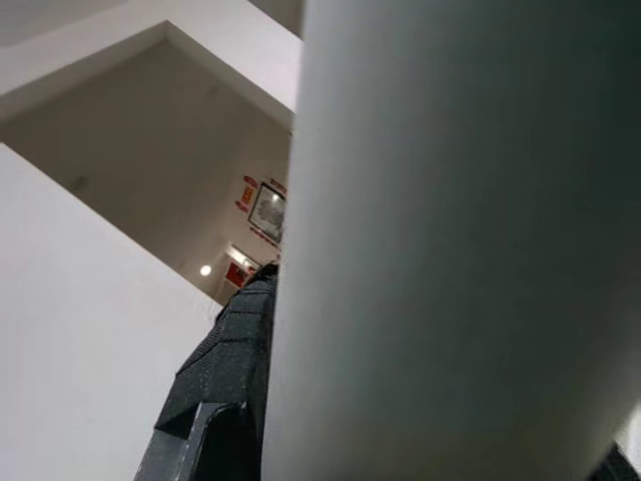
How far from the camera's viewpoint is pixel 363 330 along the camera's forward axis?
0.178ft

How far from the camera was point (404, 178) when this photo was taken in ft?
0.200

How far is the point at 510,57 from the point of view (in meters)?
0.050

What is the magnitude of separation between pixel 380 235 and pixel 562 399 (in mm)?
36

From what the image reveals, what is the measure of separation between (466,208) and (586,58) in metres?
0.022

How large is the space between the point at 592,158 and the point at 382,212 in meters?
0.027

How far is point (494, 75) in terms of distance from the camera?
5.2 cm

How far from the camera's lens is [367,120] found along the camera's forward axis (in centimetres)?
6.0

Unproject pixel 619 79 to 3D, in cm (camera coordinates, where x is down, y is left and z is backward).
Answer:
(-1.9, -3.8, -5.1)

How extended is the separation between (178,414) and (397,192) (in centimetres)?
4.8

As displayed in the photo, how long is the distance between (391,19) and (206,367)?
0.204 feet

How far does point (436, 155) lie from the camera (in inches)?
2.37

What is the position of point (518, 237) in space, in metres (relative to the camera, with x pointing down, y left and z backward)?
(0.001, -0.024, -0.050)

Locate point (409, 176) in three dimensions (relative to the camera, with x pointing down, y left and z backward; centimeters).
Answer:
(-0.9, -1.3, -6.1)

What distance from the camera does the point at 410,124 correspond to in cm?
6.1

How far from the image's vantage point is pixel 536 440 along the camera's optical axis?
0.200ft

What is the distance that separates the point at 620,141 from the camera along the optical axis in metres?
0.054
